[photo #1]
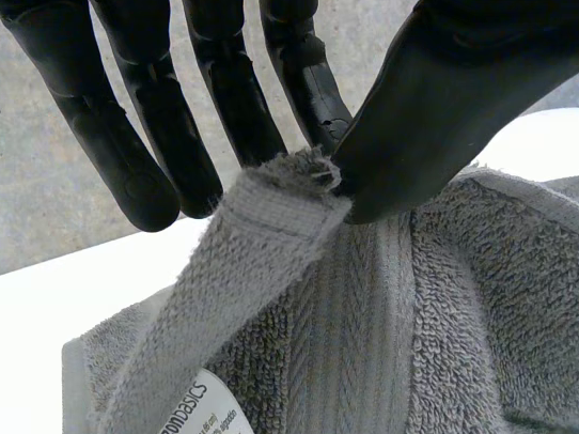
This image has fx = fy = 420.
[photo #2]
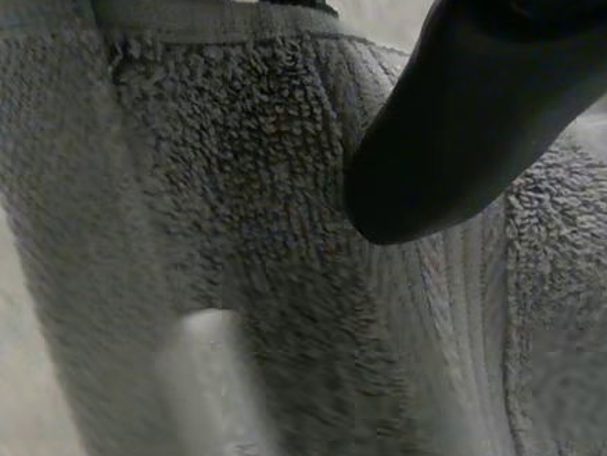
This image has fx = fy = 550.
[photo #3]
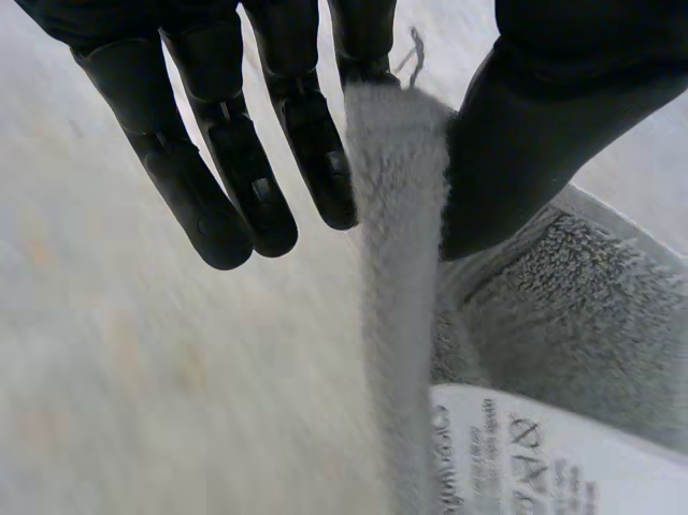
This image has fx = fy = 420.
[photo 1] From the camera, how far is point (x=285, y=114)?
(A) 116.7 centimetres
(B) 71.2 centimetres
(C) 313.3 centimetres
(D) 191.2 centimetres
(B) 71.2 centimetres
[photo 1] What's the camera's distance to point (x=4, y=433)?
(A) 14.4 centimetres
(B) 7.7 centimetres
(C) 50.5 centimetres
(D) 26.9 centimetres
(D) 26.9 centimetres
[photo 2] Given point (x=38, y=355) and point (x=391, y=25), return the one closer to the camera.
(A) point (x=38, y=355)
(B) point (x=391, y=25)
(A) point (x=38, y=355)
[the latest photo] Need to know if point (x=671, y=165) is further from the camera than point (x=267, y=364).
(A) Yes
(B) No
(A) Yes
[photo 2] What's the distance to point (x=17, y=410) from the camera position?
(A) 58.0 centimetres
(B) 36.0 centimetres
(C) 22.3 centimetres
(A) 58.0 centimetres
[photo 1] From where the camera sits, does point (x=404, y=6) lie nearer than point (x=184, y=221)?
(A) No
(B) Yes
(A) No
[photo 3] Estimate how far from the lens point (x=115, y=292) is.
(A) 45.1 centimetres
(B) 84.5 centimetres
(A) 45.1 centimetres
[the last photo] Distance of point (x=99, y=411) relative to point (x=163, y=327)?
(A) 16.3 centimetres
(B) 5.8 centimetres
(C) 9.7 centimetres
(C) 9.7 centimetres
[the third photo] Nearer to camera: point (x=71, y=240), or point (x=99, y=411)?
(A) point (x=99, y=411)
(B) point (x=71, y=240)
(A) point (x=99, y=411)
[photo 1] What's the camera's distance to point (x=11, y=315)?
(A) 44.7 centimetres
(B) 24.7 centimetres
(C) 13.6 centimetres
(A) 44.7 centimetres
